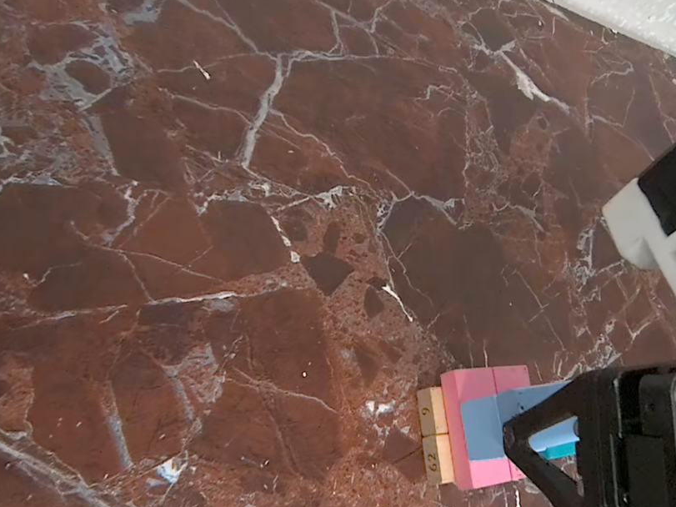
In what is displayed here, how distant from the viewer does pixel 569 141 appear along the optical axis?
47.9 centimetres

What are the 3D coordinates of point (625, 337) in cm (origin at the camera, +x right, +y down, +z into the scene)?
(23.5, 6.4, 43.3)

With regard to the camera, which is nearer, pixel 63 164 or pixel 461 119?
pixel 63 164

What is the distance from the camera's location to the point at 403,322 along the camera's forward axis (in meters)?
0.340

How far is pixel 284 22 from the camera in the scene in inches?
14.70

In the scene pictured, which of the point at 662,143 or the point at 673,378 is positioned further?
the point at 662,143

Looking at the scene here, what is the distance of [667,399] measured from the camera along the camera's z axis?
0.578 feet

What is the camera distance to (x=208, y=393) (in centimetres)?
27.5

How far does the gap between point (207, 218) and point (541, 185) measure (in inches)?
10.71

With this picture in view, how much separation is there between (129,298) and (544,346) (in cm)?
27.4

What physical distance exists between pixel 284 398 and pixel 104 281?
100mm

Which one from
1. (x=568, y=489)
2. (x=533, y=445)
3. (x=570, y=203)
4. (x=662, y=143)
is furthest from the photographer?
(x=662, y=143)

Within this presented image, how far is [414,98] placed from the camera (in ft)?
1.336

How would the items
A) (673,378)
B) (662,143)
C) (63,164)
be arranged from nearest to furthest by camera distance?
(673,378), (63,164), (662,143)

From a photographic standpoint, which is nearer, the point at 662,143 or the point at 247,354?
the point at 247,354

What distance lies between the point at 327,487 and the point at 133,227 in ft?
0.509

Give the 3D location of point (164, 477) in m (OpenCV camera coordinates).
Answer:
(-0.076, 0.094, 0.255)

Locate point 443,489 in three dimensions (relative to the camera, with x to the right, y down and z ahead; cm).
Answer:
(6.2, 12.7, 31.4)

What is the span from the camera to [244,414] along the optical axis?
0.279 m

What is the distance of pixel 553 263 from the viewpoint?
0.421m

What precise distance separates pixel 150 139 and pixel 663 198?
246 millimetres

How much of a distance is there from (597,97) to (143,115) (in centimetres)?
41.7

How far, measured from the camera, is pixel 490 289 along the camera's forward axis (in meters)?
0.380
